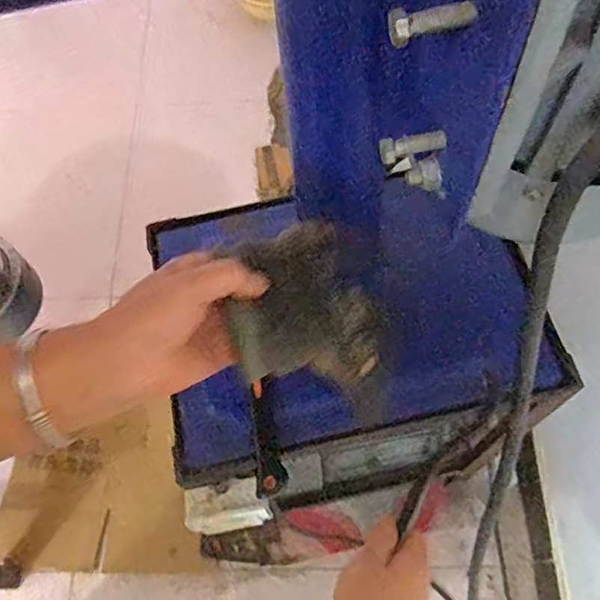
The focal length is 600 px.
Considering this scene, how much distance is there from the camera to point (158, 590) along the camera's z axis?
114.1 cm

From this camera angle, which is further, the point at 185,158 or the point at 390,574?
the point at 185,158

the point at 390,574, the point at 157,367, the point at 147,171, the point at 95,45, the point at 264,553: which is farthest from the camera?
the point at 147,171

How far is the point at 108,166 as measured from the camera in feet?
5.512

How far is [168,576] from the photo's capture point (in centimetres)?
114.6

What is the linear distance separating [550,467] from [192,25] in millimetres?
1512

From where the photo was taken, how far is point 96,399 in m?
0.358

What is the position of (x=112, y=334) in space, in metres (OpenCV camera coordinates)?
(-0.110, 0.020, 0.353)

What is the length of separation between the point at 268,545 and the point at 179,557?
17.5cm

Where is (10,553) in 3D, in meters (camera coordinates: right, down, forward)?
(-0.563, 0.493, 1.167)

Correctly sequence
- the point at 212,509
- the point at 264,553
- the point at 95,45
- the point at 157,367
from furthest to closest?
1. the point at 95,45
2. the point at 264,553
3. the point at 212,509
4. the point at 157,367

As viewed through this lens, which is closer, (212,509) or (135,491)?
(212,509)

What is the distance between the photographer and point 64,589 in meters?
1.146

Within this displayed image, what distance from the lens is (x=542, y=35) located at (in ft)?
0.782

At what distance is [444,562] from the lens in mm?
1128

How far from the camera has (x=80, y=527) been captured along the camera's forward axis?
119.0 cm

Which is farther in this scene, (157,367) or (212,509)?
(212,509)

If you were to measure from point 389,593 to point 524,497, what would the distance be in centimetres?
78.8

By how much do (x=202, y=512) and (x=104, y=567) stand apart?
66.8 cm

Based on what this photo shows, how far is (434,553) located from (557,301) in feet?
1.731

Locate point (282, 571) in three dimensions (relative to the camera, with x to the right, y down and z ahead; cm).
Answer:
(-3.4, 51.9, 114.7)

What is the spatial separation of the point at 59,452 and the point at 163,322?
3.330 feet

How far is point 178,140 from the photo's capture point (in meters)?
1.716
